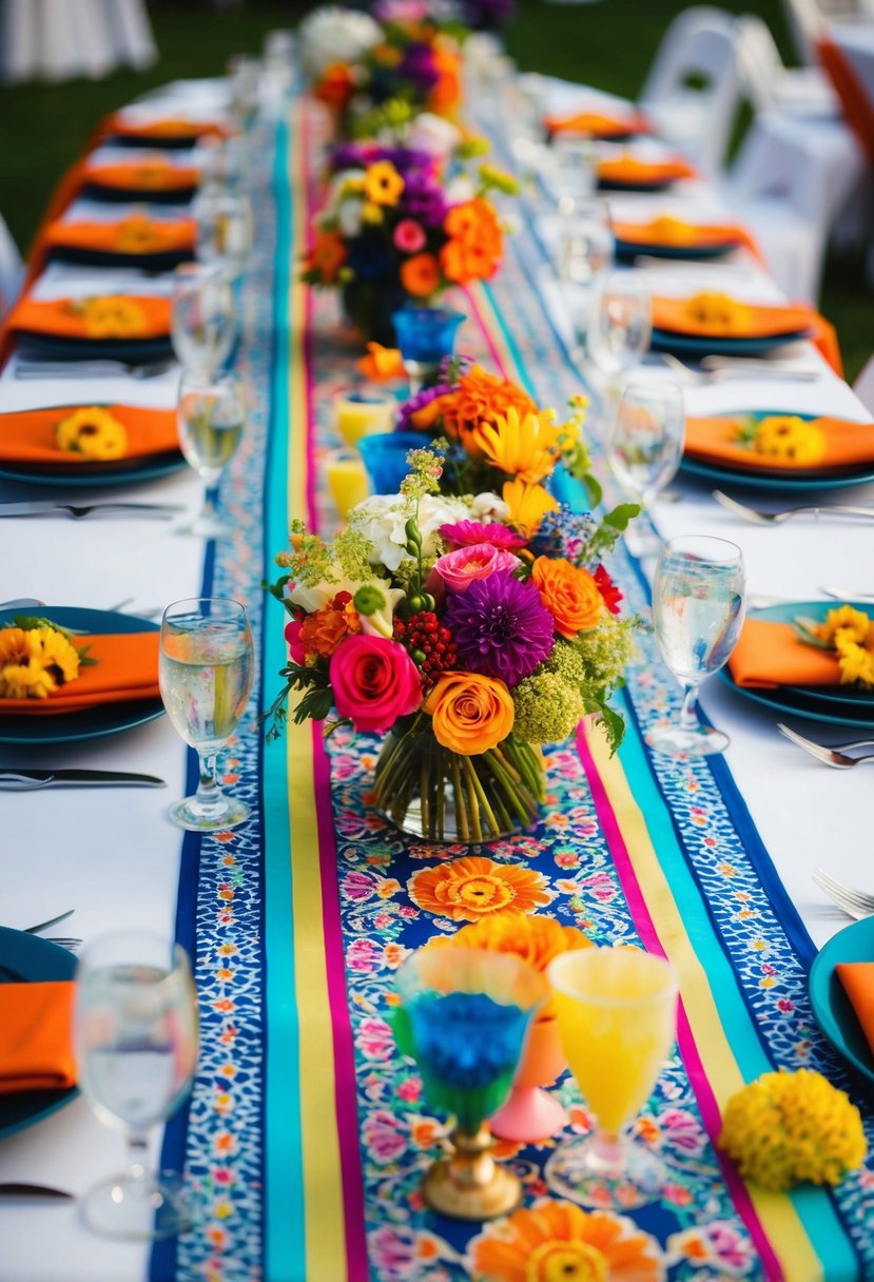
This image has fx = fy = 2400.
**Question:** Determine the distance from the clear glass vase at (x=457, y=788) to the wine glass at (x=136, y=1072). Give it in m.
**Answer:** 0.50

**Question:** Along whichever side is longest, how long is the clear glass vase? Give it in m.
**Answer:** 0.14

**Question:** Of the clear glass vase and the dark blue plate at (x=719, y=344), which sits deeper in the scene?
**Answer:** dark blue plate

